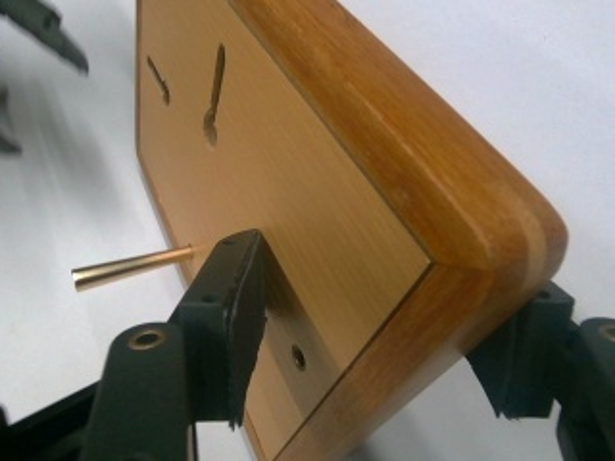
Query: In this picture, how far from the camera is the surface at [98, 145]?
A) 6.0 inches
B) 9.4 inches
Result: B
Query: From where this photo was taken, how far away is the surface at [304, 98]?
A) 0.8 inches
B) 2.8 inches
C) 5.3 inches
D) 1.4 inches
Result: B
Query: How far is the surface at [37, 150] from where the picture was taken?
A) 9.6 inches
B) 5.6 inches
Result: A
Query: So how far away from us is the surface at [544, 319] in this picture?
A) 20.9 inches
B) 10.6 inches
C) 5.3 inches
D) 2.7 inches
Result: D
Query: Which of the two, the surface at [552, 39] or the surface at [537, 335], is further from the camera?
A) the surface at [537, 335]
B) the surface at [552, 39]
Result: B
